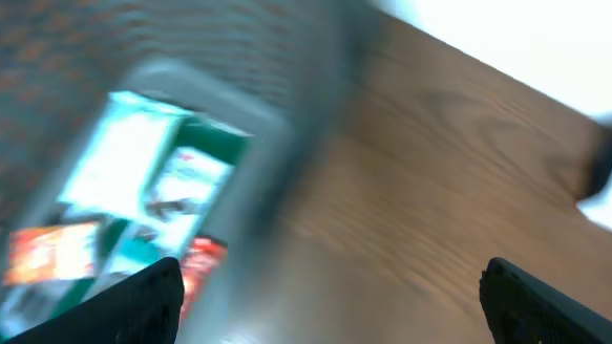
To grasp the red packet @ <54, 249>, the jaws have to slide left.
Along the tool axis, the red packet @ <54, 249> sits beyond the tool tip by 0.198 metres.
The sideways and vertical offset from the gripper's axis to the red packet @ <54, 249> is 0.285 metres left and 0.167 metres down.
